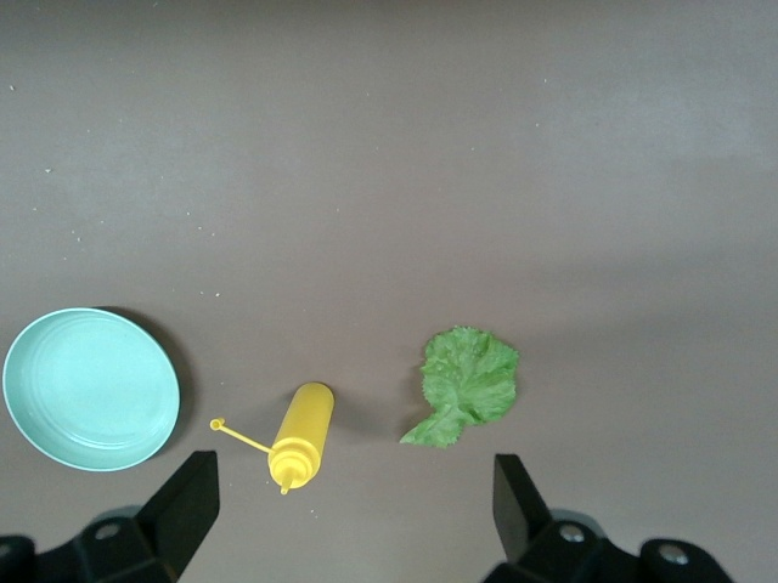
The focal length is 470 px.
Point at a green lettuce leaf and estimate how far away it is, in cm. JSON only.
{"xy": [468, 371], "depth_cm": 54.5}
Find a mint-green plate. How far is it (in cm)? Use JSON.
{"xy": [90, 385], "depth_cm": 55.1}
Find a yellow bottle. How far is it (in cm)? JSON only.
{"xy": [296, 452], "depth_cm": 41.2}
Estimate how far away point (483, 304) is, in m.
0.539
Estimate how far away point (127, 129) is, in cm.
50.2
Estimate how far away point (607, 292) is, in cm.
53.7
